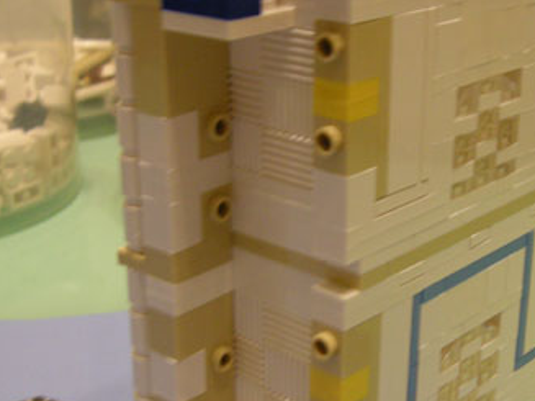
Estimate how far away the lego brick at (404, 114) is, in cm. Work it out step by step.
Edges: (410, 11), (404, 190)
Physical size ~ 3.2 cm
Apparent size = sqrt((410 - 404)**2 + (190 - 11)**2) = 179 px
Focal length ~ 1090 px
Depth = focal length * physical size / apparent size = 1090 * 3.2 / 179 = 19.5 cm
